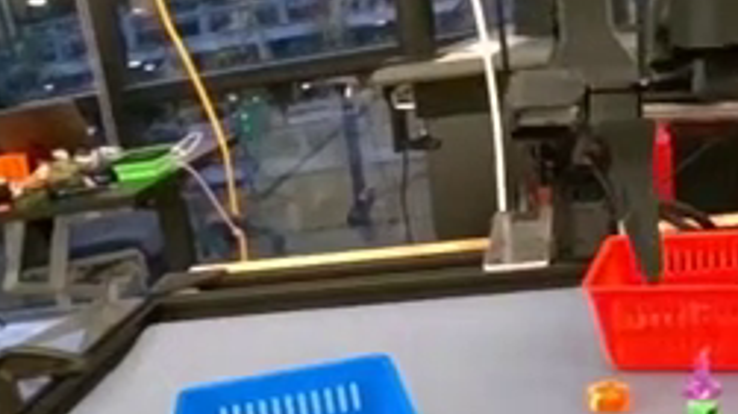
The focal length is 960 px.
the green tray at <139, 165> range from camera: 86 inches
